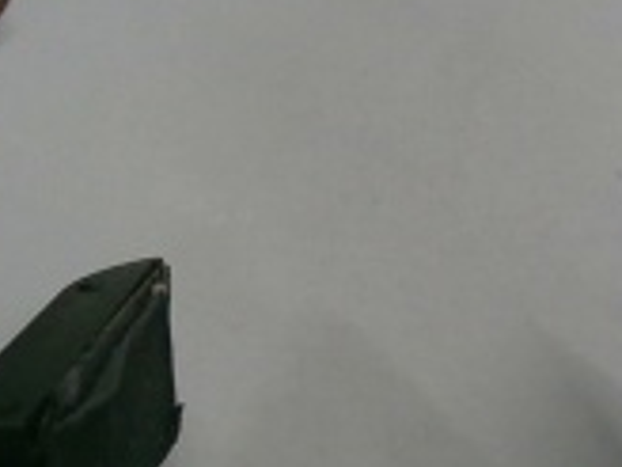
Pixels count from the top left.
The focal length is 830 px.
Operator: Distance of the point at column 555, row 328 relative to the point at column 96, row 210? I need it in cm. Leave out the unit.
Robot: 7.5
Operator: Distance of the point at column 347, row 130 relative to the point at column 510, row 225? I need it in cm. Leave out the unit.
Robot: 3.2
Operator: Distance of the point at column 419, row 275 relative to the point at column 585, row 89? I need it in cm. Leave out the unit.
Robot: 4.8
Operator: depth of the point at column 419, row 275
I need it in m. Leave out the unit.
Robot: 0.128
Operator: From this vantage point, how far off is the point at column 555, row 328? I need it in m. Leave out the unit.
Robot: 0.124
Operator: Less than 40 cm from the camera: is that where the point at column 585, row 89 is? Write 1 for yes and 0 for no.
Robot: 1
